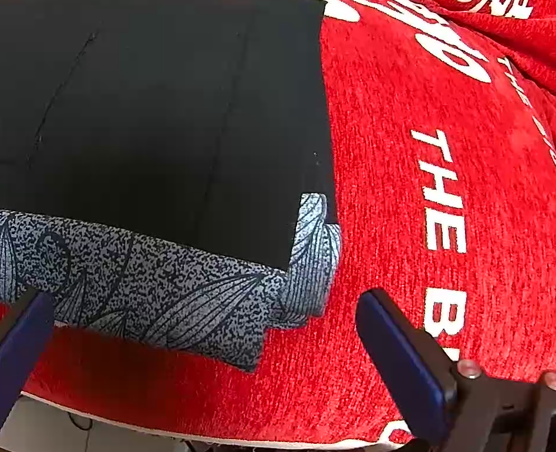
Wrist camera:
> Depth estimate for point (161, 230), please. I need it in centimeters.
13.3 cm
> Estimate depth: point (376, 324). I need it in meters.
0.104 m
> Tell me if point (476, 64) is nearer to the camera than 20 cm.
no
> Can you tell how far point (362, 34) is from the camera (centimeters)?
32.1 cm
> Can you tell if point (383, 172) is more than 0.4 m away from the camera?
no
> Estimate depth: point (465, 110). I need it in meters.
0.317 m
